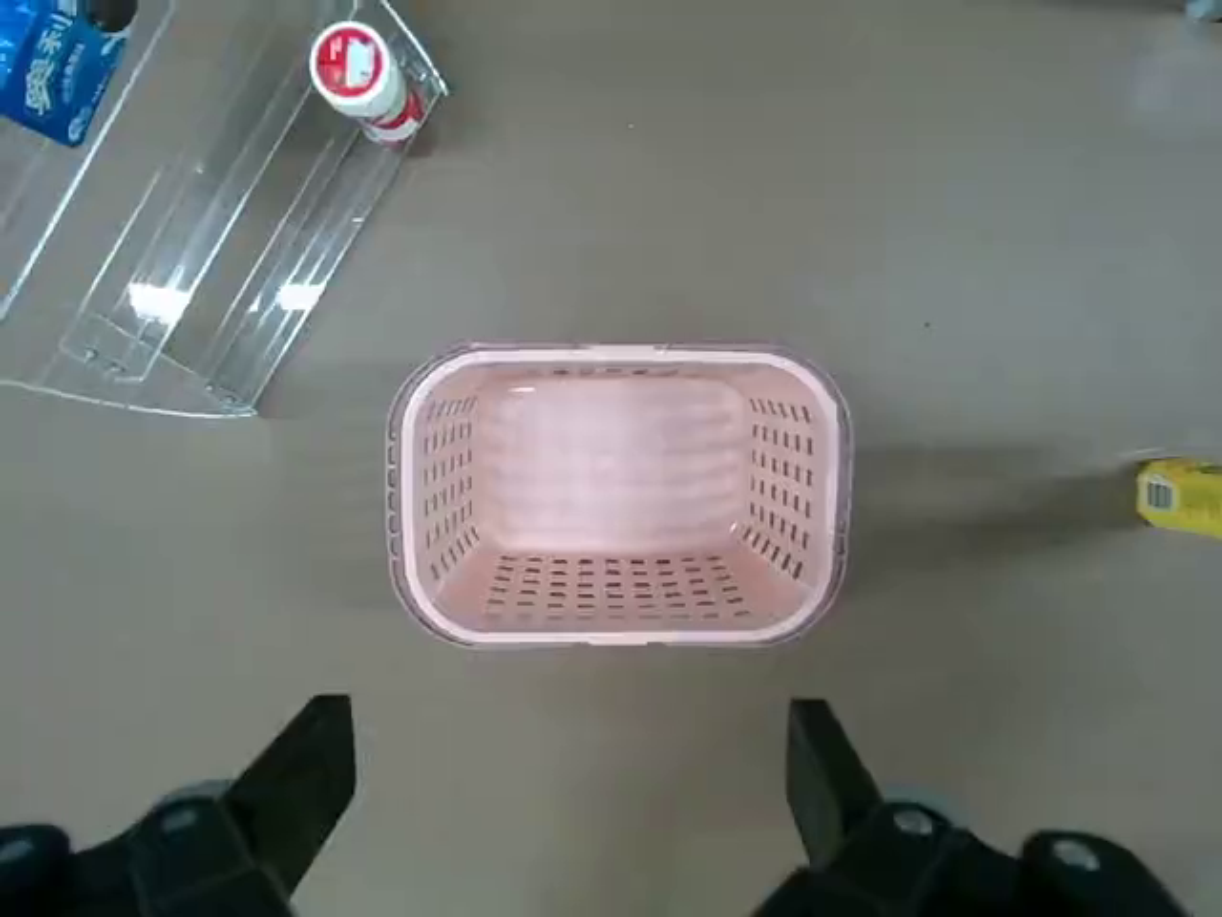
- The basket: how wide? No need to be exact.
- Around 0.20 m, I'd say.
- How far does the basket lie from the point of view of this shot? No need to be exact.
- I'd estimate 0.47 m.
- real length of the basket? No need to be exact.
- 0.30 m end to end.
